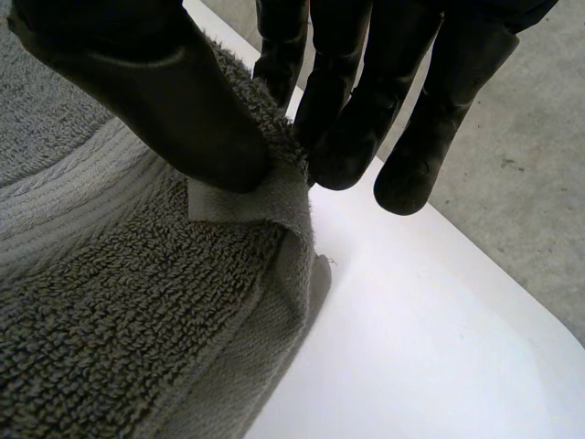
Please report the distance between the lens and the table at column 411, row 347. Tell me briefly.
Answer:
About 8.8 in.
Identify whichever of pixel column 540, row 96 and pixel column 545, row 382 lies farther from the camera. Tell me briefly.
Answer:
That would be pixel column 540, row 96.
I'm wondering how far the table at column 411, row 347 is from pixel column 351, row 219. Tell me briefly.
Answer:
The distance is about 4.6 in.
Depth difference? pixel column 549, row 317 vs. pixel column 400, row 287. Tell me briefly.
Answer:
Around 7.4 in, I think.
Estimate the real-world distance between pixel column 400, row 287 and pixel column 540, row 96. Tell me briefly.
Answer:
Just about 13.0 in.
